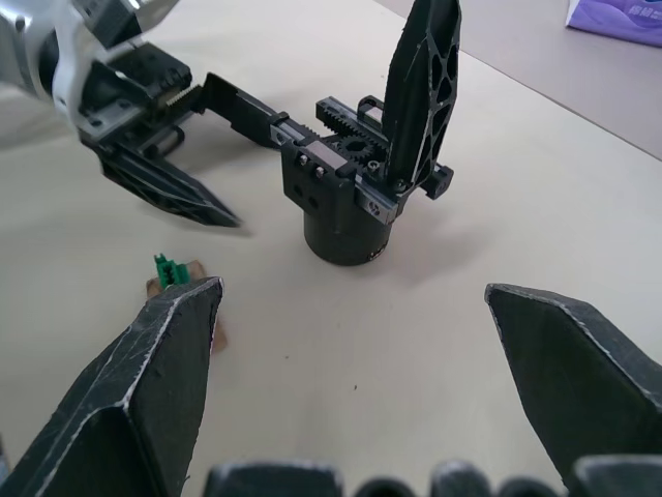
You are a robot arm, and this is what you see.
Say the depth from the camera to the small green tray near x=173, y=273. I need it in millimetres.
The small green tray near x=173, y=273 sits about 173 millimetres away.
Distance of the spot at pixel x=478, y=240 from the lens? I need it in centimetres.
Roughly 21.3 centimetres.
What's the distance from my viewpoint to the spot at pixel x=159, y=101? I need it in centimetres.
I'd estimate 21.2 centimetres.
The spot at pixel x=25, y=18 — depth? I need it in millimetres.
It's roughly 198 millimetres from the lens.
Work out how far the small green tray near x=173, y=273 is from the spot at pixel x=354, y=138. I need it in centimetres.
That's roughly 10.0 centimetres.
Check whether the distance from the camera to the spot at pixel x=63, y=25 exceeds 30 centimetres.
No.
